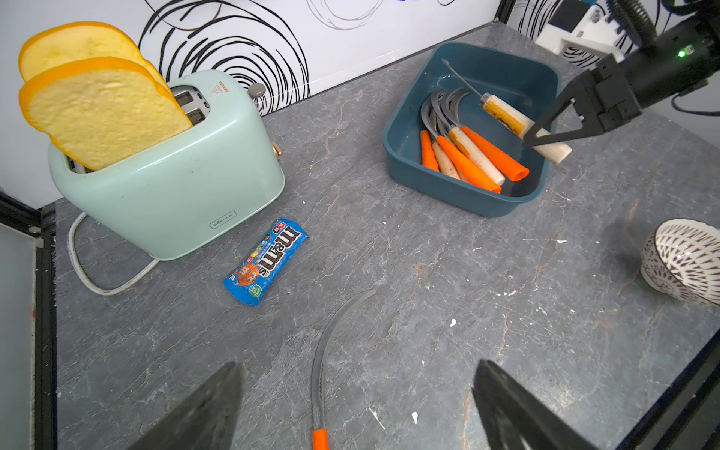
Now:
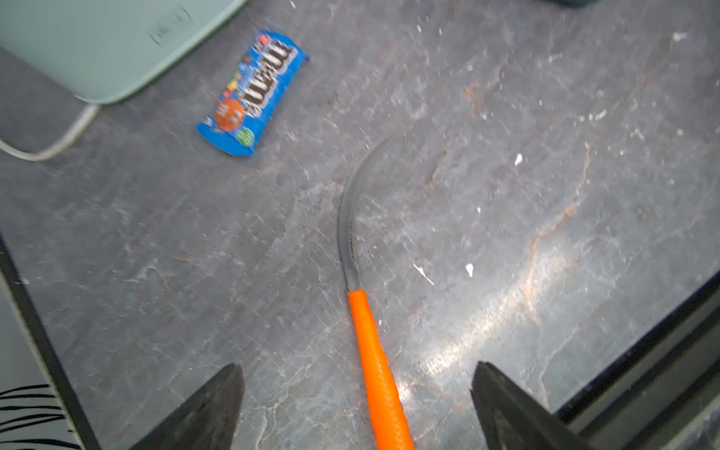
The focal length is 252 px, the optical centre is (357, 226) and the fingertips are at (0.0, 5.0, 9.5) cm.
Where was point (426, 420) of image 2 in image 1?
out of view
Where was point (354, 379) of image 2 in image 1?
out of view
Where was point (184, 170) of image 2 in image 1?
[206, 310]
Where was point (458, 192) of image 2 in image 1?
[407, 346]
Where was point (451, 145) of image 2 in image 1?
[403, 307]
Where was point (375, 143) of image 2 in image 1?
[348, 301]
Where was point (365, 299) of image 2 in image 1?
[326, 438]
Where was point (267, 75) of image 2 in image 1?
[279, 249]
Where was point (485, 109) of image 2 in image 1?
[428, 282]
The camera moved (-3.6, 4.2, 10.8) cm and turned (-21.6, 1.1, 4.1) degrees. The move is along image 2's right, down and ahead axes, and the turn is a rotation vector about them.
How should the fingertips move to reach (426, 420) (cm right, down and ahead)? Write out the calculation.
Match in image 1: out of view, so can't triangulate
Depth by eye ≈ 22.5 cm
Right of the camera ≈ 6.2 cm
Down from the camera ≈ 16.2 cm
From the fingertips = (right, down, depth) - fingertips = (6.2, 16.2, 22.5) - (0.0, 5.0, 9.5) = (6.2, 11.2, 13.0) cm
Between the fingers? no
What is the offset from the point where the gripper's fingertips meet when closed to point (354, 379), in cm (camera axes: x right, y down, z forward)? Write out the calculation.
Match in image 1: out of view, so can't triangulate
Depth by eye ≈ 23.0 cm
Right of the camera ≈ -0.3 cm
Down from the camera ≈ 13.0 cm
From the fingertips = (right, down, depth) - fingertips = (-0.3, 13.0, 23.0) - (0.0, 5.0, 9.5) = (-0.3, 8.0, 13.5) cm
Between the fingers? no
